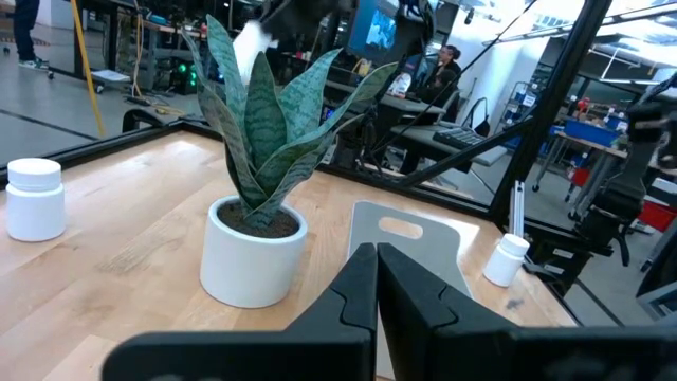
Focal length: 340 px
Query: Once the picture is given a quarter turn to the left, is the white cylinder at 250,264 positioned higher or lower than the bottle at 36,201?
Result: Higher
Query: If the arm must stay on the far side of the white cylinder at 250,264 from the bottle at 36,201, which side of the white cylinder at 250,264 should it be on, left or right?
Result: Right
